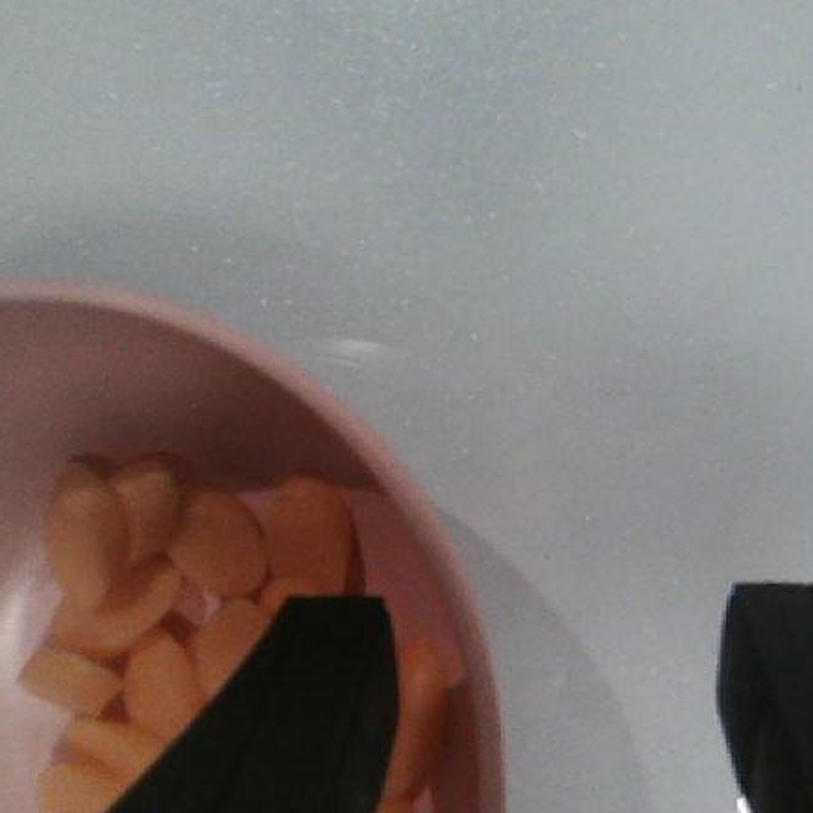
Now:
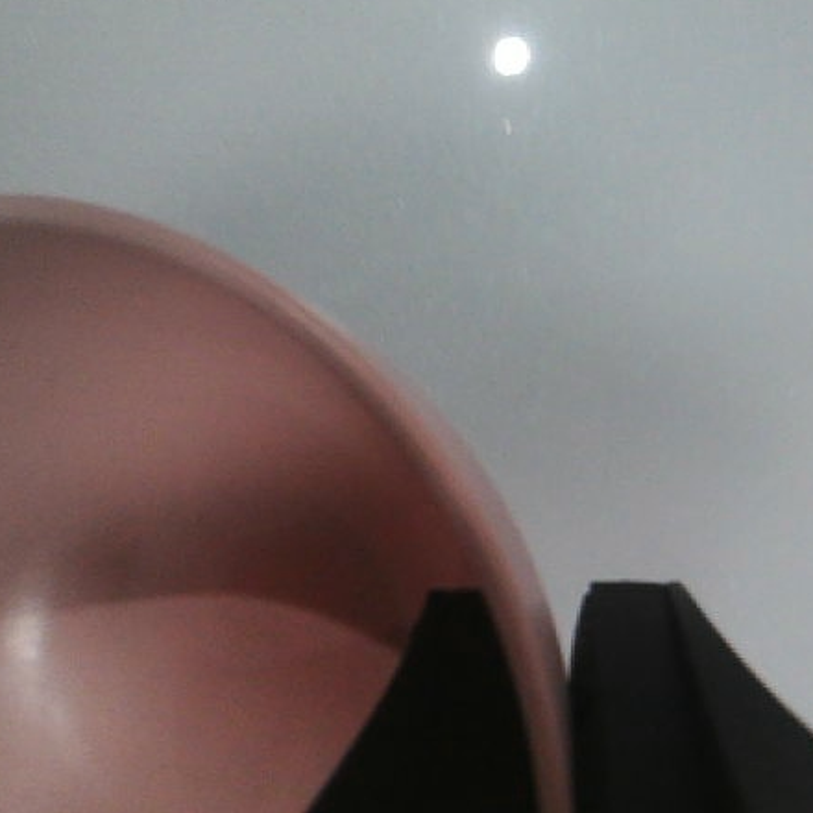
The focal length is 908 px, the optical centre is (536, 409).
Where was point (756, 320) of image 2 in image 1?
[634, 96]
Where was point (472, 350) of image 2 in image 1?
[230, 286]
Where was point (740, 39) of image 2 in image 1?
out of view
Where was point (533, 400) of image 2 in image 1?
[342, 330]
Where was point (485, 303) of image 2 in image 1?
[226, 210]
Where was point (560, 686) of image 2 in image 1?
on the gripper
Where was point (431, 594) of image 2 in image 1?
on the gripper
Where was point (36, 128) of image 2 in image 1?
out of view
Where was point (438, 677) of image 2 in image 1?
on the gripper
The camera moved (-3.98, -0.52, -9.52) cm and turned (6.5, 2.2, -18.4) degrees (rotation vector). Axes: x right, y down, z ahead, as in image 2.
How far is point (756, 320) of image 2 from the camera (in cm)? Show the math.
In image 1: (634, 96)
Lens distortion: small
Without the rotation = (634, 96) rotated by (-6.5, -2.2, 18.4) degrees = (671, 246)
Disparity in x = 671 - 756 = -85 px
Pixels from centre = 671 - 536 = 135 px
Depth = (focal length × move right - pixels from centre × move ahead) / disparity = (908 × (-3.98) - 135 × (-9.52)) / (-85) = (-3613.84 - (-1285.2)) / (-85) = -2328.64 / (-85) = 27.4 cm
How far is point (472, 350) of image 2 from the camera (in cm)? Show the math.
In image 1: (230, 286)
Lens distortion: small
Without the rotation = (230, 286) rotated by (-6.5, -2.2, 18.4) degrees = (234, 292)
Disparity in x = 234 - 472 = -238 px
Pixels from centre = 234 - 536 = -302 px
Depth = (focal length × move right - pixels from centre × move ahead) / disparity = (908 × (-3.98) - (-302) × (-9.52)) / (-238) = (-3613.84 - 2875.04) / (-238) = -6488.88 / (-238) = 27.3 cm
